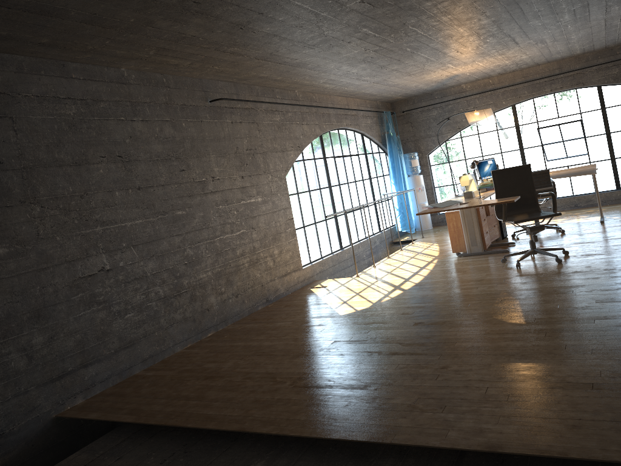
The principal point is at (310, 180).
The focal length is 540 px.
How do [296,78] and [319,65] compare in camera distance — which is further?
[296,78]

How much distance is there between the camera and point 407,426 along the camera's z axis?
2565mm

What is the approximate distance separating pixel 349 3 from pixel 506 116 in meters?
21.3

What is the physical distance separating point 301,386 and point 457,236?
12.8 feet

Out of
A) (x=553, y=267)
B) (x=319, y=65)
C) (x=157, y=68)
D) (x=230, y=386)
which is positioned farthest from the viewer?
(x=319, y=65)

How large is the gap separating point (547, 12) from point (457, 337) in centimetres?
361

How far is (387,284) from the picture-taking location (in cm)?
585

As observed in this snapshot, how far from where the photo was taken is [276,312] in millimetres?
5503

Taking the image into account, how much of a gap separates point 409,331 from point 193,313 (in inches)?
79.5

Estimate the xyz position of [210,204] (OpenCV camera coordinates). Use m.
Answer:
(-1.00, 0.23, 5.38)

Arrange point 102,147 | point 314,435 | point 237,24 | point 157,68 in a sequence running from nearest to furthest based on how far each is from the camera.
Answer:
point 314,435 < point 237,24 < point 102,147 < point 157,68

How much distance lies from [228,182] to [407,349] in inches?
110

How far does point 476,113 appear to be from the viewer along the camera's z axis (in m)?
7.81

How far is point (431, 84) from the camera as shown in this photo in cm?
904

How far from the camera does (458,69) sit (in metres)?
8.00

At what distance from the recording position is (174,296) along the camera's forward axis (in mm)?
4752

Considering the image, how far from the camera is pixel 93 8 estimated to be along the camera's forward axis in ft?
10.7

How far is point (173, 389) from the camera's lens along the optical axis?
146 inches

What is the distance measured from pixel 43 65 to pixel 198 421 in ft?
9.09

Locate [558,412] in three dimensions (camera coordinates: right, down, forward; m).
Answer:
(1.13, 1.05, 2.43)

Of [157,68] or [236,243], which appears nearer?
[157,68]

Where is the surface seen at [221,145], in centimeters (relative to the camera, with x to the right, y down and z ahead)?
(-95, -37, 567)

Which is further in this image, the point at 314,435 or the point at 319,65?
the point at 319,65
